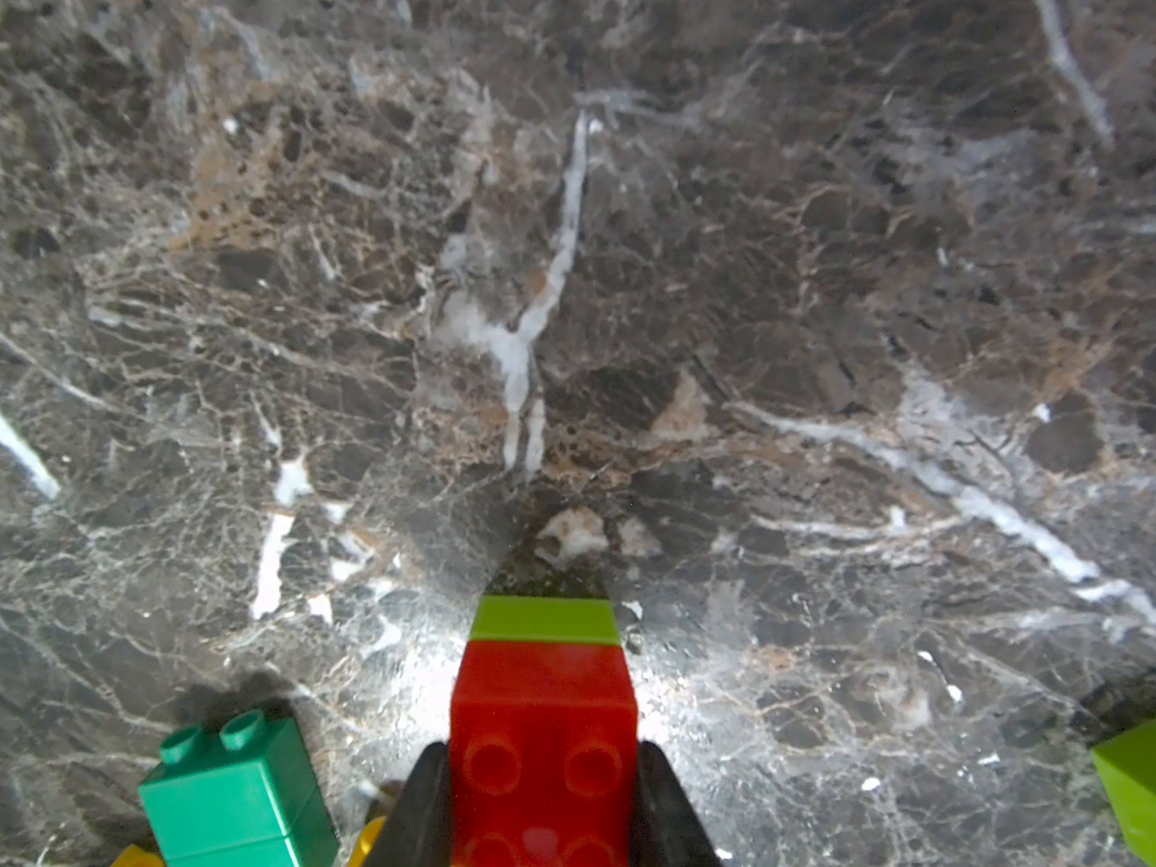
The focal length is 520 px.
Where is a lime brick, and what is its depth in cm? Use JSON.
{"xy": [510, 617], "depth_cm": 11.3}
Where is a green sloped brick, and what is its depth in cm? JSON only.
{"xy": [226, 791], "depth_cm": 11.8}
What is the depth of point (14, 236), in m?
0.11
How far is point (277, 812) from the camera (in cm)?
11.8
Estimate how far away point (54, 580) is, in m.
0.13
